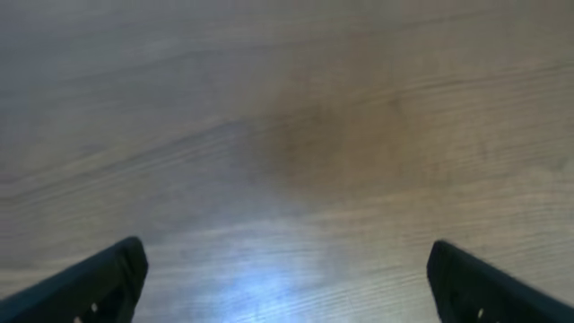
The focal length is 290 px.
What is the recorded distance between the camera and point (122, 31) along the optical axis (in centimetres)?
37.3

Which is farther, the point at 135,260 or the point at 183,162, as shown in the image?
the point at 183,162

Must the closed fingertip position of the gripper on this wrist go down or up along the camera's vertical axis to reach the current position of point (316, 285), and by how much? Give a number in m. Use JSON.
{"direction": "down", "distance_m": 0.097}

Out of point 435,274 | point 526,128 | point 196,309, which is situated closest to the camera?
point 435,274

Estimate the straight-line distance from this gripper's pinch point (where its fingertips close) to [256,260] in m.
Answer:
0.229

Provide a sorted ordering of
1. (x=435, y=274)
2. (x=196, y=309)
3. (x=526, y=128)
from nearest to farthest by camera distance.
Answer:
(x=435, y=274)
(x=196, y=309)
(x=526, y=128)

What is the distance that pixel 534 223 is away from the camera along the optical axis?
31.5cm

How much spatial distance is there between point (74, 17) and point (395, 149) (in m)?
0.437

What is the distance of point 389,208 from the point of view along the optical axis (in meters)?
0.321

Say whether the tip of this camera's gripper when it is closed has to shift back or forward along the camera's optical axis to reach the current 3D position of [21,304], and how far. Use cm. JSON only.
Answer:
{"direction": "back", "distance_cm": 3.6}

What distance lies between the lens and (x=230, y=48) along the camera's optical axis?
365 mm

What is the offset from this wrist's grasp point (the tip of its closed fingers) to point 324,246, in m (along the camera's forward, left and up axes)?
(0.216, -0.041, -0.057)

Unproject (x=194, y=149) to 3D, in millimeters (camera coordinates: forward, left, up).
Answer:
(341, 106, 18)

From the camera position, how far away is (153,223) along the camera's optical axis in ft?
1.064

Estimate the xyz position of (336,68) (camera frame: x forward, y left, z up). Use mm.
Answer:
(356, -62, 116)

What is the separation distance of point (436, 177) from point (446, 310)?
26.8 centimetres

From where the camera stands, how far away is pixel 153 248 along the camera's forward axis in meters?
0.319

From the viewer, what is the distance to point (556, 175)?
32.4cm

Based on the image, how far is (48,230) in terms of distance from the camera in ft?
1.069

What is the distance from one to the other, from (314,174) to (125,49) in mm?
284

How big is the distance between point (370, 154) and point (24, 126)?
41.3 centimetres

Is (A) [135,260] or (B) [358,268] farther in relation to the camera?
(B) [358,268]

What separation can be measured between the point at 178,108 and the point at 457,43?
350mm

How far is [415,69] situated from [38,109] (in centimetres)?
46.1

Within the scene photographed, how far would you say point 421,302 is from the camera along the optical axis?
0.302 meters

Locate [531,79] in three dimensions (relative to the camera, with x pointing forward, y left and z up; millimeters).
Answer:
(347, -293, 102)

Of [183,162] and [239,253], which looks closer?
[239,253]
